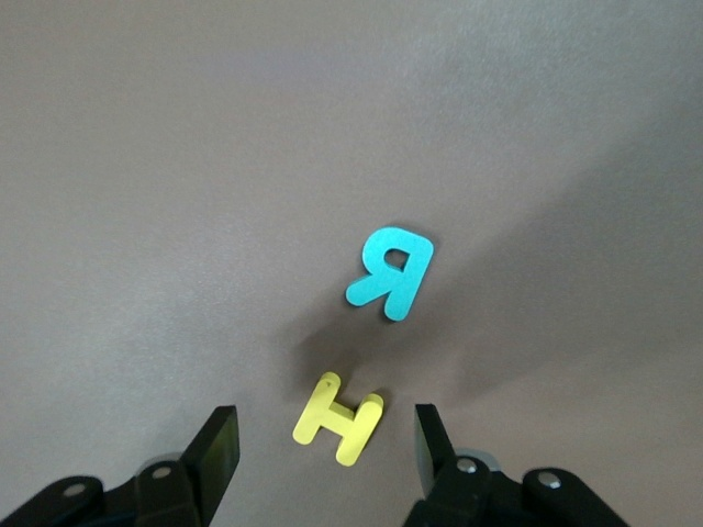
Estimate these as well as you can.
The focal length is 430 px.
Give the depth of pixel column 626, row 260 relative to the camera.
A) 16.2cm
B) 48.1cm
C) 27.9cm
A) 16.2cm
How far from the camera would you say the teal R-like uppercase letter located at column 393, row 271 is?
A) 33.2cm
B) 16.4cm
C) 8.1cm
B) 16.4cm
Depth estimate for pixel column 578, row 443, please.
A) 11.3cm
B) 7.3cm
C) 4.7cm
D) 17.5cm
D) 17.5cm
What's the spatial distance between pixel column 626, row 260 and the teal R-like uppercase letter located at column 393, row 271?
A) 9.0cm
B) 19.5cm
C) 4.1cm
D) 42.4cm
A) 9.0cm
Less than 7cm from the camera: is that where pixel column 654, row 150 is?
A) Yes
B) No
B) No
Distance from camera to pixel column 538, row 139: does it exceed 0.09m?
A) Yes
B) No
A) Yes
